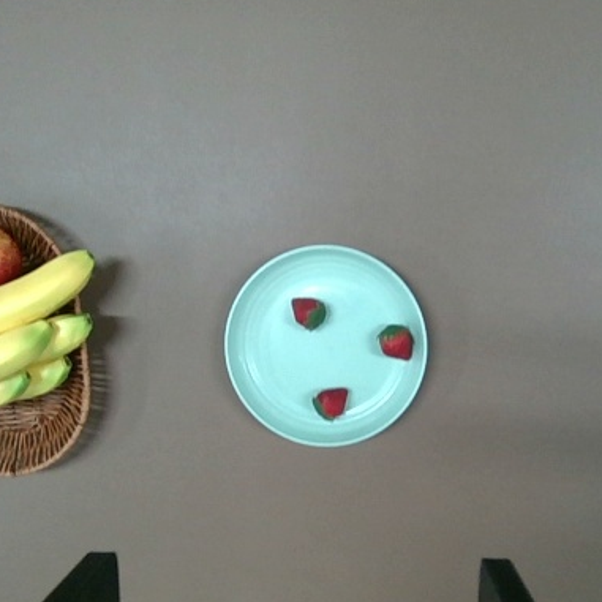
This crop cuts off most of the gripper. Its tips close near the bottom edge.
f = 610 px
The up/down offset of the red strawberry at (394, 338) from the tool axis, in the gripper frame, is 4.7 centimeters up.
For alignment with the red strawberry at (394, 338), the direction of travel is right.
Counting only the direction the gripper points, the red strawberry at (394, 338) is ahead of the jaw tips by 42.8 centimeters.
